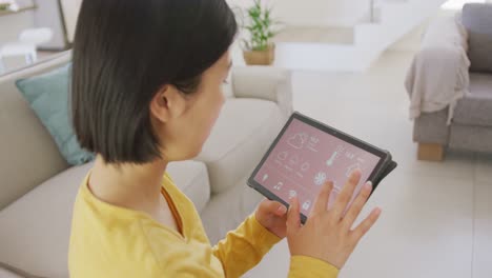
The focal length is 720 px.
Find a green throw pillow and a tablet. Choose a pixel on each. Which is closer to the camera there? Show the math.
Green throw pillow: at (55, 111), depth ≈ 252.9 cm
Tablet: at (315, 163), depth ≈ 154.7 cm
Compare the depths: 154.7 < 252.9
Closer to the camera: tablet
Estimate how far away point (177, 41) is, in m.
1.131
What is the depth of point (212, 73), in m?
1.197
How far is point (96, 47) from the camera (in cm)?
112.7
